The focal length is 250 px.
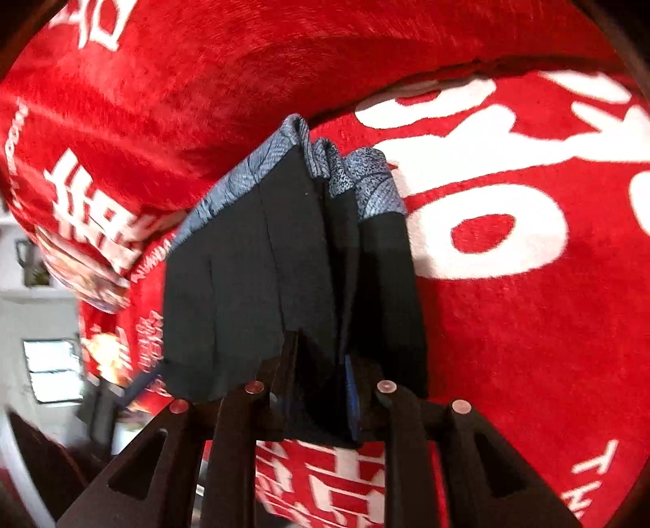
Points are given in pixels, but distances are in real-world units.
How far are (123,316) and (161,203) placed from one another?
0.543m

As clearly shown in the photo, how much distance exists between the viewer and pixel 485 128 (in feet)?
0.426

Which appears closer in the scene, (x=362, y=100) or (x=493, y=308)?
(x=493, y=308)

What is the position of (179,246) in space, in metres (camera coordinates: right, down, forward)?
(-0.152, -0.031, 0.239)

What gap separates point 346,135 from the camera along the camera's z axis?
0.201m

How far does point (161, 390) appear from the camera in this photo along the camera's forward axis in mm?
386

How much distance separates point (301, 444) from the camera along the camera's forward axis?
0.607 feet

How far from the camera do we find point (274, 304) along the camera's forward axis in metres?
0.144

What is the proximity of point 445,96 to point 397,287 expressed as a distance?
0.170 metres

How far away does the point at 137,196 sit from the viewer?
275 millimetres

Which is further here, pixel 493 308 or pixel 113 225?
pixel 113 225

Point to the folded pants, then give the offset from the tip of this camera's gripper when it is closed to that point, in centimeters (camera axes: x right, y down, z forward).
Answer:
(293, 264), offset (-1.5, -4.3, 0.7)

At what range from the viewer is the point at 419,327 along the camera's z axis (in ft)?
0.415

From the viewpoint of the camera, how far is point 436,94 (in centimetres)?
15.5

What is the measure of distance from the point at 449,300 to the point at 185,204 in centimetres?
34.5

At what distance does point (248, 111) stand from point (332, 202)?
0.133 m

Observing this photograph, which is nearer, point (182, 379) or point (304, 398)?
point (304, 398)

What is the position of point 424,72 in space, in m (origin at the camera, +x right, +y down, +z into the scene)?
(0.089, -0.173, 0.147)
